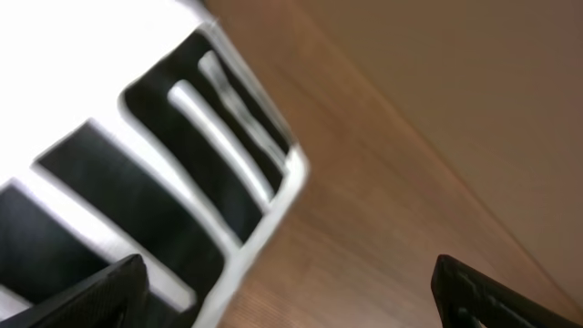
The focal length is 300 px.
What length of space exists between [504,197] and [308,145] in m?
0.395

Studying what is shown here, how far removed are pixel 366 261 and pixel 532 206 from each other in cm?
35.1

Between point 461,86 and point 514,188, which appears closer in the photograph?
point 461,86

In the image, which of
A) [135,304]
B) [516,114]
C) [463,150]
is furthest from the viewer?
[463,150]

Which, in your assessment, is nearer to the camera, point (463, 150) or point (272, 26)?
point (272, 26)

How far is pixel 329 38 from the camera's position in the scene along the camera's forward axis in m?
0.429

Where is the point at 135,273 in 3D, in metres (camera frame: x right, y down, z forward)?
(-0.047, 0.033, 0.089)

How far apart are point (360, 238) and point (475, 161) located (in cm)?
26.1

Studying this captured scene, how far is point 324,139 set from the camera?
38.2cm

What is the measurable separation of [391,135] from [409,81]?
8.2 centimetres

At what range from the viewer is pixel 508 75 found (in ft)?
1.166

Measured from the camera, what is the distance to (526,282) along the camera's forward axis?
1.887ft

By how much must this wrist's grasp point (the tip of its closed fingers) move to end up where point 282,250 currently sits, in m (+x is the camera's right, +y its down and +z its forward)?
(-0.009, 0.057, 0.220)

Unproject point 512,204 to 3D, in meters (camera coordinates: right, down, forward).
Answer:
(0.394, 0.071, 0.523)

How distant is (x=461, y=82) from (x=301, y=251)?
30.4 cm

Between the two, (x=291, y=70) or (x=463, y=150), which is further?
(x=463, y=150)

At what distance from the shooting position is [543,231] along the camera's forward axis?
21.40 inches

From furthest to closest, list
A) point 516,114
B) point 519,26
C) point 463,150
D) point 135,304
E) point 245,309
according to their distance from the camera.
1. point 463,150
2. point 516,114
3. point 519,26
4. point 245,309
5. point 135,304

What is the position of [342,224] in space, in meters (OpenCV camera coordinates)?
(0.063, 0.074, 0.366)

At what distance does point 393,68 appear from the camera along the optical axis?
421 millimetres

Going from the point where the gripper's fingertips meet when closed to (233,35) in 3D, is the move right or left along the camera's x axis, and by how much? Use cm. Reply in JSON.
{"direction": "left", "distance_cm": 6.7}

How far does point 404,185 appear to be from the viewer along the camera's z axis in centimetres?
44.7

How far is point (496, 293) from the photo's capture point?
2.66 inches

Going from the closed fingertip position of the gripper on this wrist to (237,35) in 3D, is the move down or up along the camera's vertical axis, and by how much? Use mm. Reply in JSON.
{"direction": "up", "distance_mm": 187}

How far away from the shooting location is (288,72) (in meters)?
0.376

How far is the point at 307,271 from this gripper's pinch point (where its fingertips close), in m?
0.245

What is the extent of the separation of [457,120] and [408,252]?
0.209 meters
